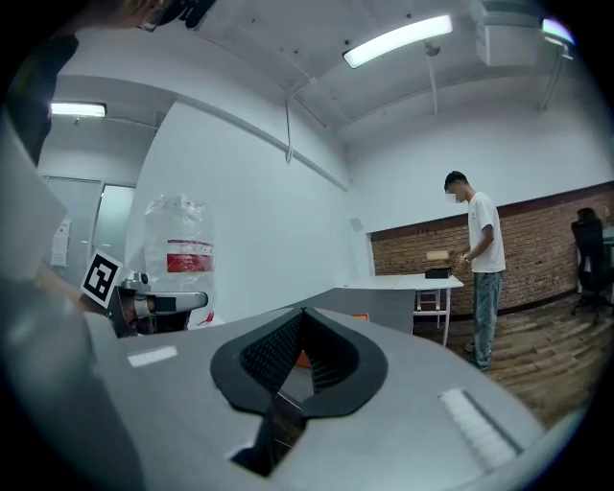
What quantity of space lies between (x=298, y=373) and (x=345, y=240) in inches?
62.60

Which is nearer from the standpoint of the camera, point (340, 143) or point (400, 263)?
point (400, 263)

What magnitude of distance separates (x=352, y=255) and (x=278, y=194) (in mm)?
1256

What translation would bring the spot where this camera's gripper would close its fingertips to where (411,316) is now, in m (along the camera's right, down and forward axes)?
(0.477, 0.291, 0.424)

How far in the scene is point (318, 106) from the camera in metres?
1.538

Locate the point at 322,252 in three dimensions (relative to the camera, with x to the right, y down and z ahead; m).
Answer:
(0.149, 0.111, 1.374)

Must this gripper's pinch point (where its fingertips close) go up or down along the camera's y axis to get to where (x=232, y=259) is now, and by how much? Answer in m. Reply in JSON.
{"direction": "down", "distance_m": 0.048}

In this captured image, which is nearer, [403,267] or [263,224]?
[263,224]

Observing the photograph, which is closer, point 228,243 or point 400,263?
point 228,243

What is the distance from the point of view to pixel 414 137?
4.857 feet

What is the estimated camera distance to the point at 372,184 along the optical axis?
1.931 m

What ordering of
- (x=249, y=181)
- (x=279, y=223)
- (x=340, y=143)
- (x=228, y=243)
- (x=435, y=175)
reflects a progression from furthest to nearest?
(x=340, y=143), (x=435, y=175), (x=279, y=223), (x=249, y=181), (x=228, y=243)

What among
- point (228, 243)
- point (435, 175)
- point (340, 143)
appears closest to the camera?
point (228, 243)

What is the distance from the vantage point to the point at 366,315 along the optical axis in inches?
19.72

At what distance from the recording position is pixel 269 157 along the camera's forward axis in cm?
104.8

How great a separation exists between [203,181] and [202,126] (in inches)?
16.52

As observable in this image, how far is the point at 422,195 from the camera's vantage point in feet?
4.885

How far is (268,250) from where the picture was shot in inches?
36.67

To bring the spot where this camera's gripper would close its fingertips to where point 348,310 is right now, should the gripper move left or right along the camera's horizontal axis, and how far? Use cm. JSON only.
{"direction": "right", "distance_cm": 24.4}

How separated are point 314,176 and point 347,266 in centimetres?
110.0

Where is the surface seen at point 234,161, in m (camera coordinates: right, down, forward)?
(-0.472, -0.518, 0.820)

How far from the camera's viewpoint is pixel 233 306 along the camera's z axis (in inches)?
27.66

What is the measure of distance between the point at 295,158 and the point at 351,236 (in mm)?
1205

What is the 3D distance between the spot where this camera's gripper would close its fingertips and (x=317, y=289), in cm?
118.4

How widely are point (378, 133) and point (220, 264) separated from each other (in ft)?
8.692

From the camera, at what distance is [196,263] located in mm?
376

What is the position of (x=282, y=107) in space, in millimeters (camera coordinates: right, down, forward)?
(-258, -1397, 1194)
